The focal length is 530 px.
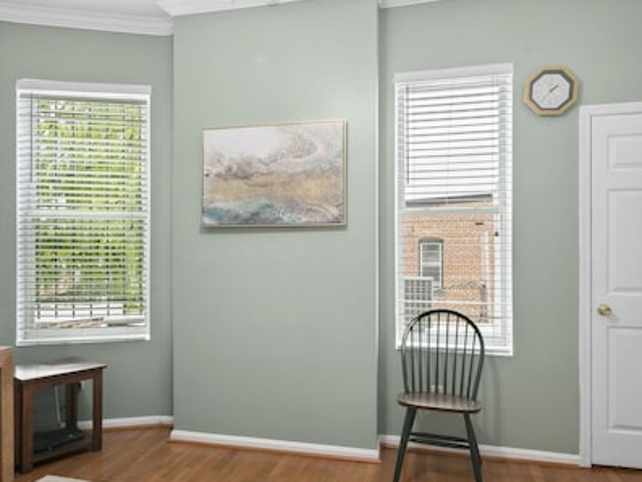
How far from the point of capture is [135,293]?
3883mm

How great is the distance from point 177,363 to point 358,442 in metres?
1.34

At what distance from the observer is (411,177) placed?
11.7ft

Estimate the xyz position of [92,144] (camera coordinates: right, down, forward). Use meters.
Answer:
(-1.69, -0.71, 3.81)

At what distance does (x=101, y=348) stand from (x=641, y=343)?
3.57 meters

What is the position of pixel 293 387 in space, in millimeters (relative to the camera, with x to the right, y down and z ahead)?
(-187, 965, 3476)

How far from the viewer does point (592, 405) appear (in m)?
3.28

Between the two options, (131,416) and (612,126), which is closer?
(612,126)

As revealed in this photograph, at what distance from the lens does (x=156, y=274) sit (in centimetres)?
390

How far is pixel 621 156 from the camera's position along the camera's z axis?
324cm

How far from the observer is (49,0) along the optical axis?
11.8ft

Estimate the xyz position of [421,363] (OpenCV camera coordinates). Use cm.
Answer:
(64, 79, 347)

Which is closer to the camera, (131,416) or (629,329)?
(629,329)

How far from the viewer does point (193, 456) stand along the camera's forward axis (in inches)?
132

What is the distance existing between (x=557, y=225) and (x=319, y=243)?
148cm

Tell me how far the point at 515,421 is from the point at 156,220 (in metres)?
2.81

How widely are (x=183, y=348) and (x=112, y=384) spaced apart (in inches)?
27.0

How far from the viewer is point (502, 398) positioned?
3401 mm

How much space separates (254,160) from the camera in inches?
138

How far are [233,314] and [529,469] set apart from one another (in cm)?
207

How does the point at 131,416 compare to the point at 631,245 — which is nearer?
the point at 631,245
